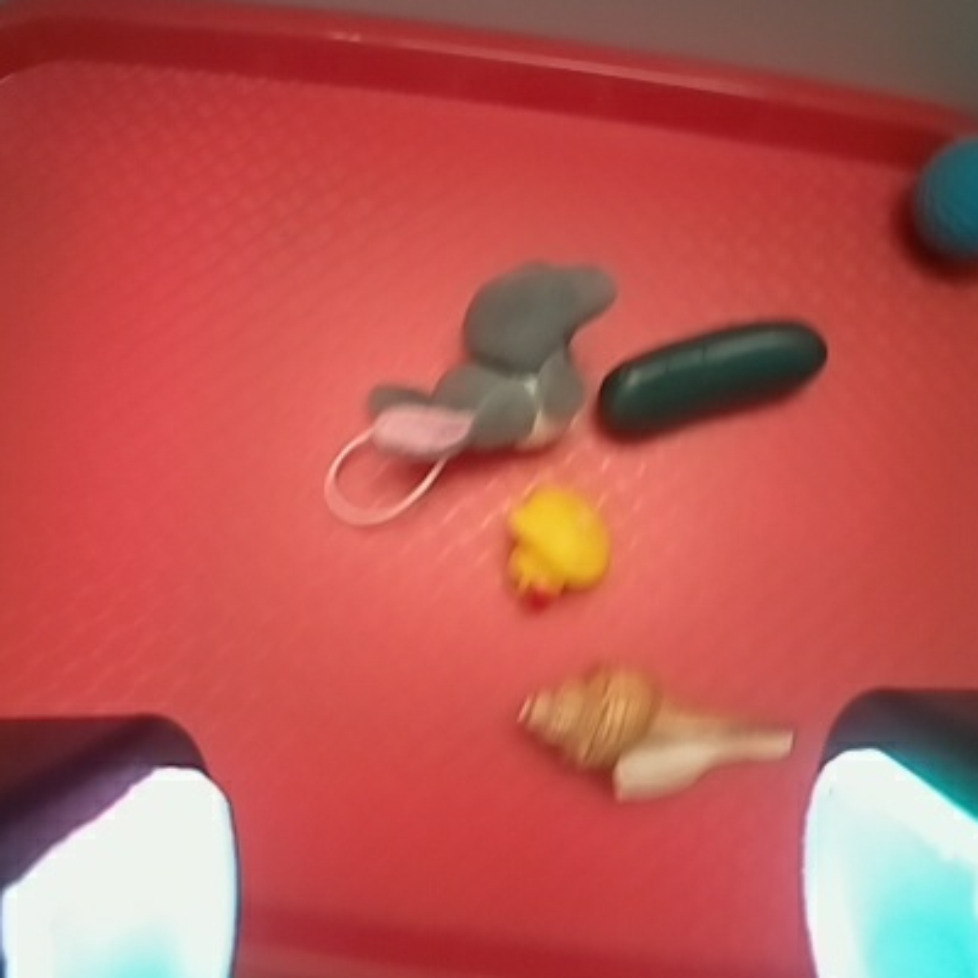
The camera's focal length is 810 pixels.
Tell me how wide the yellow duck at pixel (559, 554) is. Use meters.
0.030 meters
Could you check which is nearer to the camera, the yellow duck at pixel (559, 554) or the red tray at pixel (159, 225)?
the yellow duck
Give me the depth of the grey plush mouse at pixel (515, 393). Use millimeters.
253 millimeters
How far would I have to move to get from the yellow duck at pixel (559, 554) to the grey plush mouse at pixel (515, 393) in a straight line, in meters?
0.052 meters
